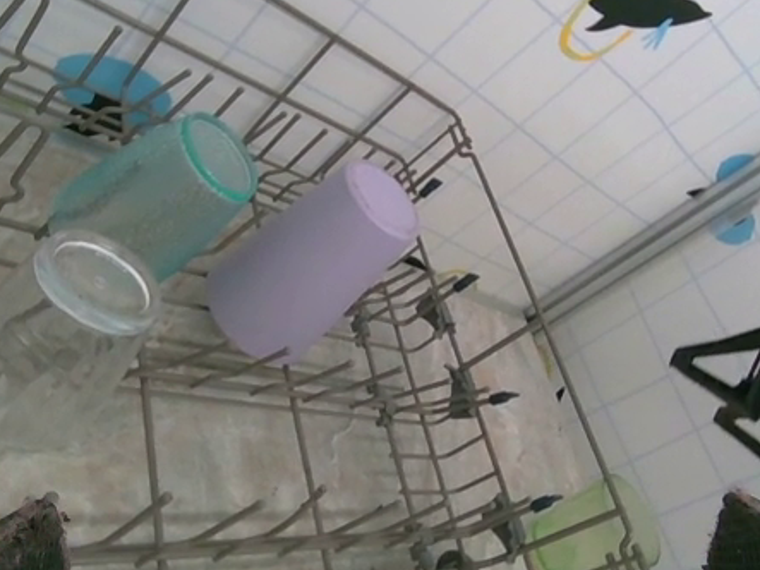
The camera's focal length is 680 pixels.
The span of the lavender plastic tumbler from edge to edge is 2.8 inches.
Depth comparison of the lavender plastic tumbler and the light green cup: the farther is the light green cup.
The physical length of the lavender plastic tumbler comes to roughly 5.7 inches.
